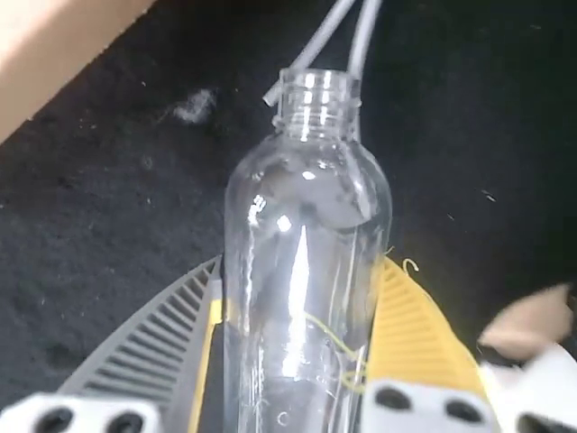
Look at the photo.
- Can you estimate how far pixel x=490, y=230 is from pixel x=363, y=137? In centimetres, please. A rough figure will do.
= 6
- which of pixel x=490, y=230 and pixel x=346, y=50 does the camera see from farther away
= pixel x=490, y=230
- Estimate the distance between the camera and pixel x=55, y=130. In centimetres, please. A rough figure will do.
= 14
- Which is farther away in this picture, pixel x=481, y=189 or pixel x=139, y=363?
= pixel x=481, y=189
- Say the depth of pixel x=363, y=137. In centimetres, please. A rough figure will do.
= 14
- Can you tell how far pixel x=167, y=85 is from the camera? In centimetres, please. A rough figure will do.
= 13
- How far do you reckon pixel x=481, y=189 is from pixel x=55, y=130? In centimetres, please. A rough figure will do.
= 15
